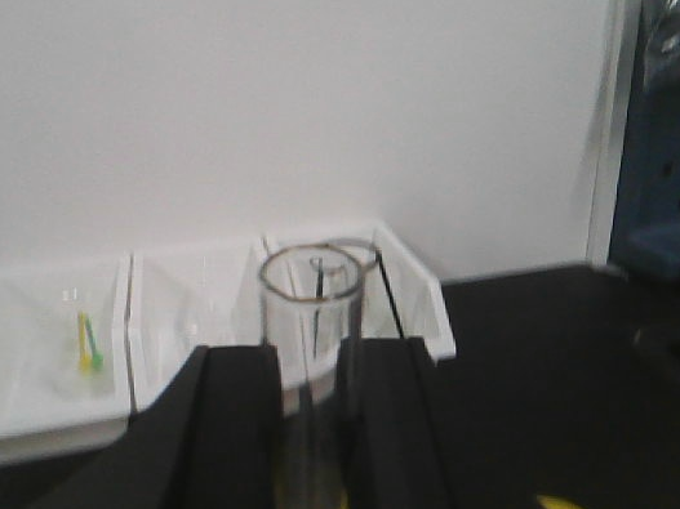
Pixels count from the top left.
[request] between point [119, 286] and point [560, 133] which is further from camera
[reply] Probably point [560, 133].
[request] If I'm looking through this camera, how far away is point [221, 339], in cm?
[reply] Looks like 75.1 cm.
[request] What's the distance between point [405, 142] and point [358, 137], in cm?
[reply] The distance is about 6.3 cm.
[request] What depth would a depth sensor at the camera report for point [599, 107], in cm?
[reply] About 85.1 cm.
